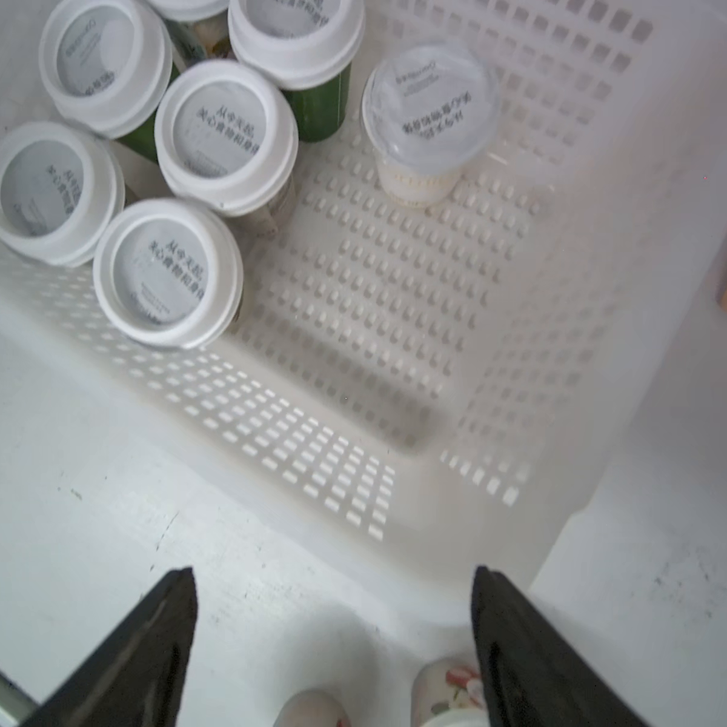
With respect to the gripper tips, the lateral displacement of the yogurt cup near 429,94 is 5cm right.
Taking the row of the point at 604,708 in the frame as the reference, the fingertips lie above it.
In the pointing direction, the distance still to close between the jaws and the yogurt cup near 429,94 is 19cm.
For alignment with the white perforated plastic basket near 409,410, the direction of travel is right.
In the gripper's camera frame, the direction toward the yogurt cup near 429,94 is up.
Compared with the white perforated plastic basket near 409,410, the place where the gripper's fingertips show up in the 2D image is lower.
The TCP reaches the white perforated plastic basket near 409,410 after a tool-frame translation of 5cm right, 5cm down and 16cm forward.
